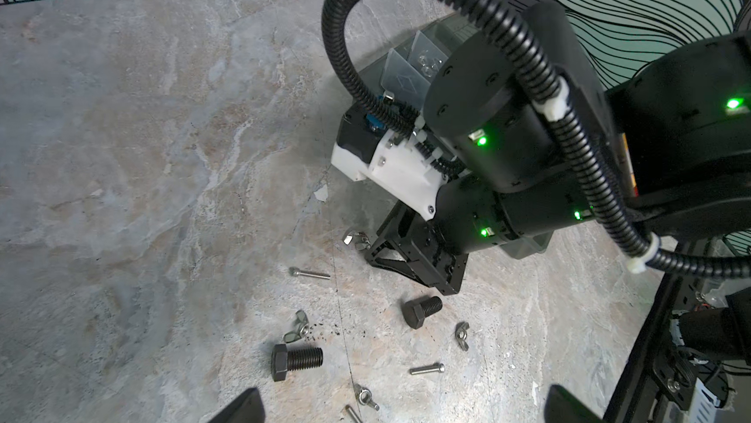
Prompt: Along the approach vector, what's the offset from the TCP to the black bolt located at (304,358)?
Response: 115 millimetres forward.

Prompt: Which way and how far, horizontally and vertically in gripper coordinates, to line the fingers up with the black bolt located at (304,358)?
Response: To line the gripper up with the black bolt located at (304,358) in its own frame, it should move 86 millimetres left and 119 millimetres down.

